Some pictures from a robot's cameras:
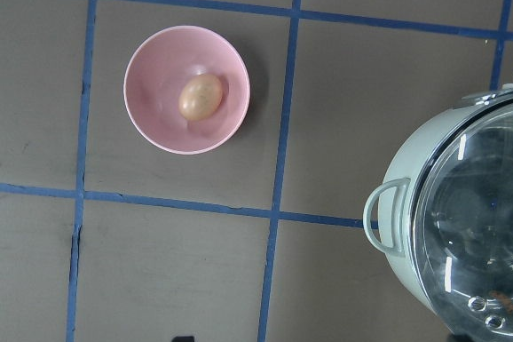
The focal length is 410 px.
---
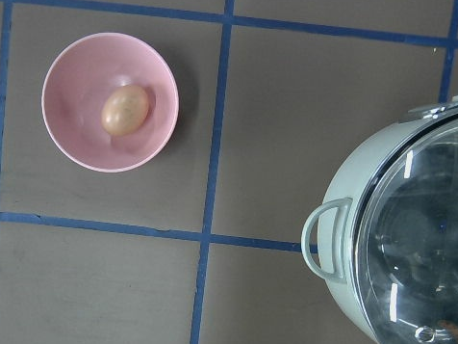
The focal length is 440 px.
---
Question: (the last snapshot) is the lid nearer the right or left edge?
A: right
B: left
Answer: A

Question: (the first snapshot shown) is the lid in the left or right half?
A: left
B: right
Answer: B

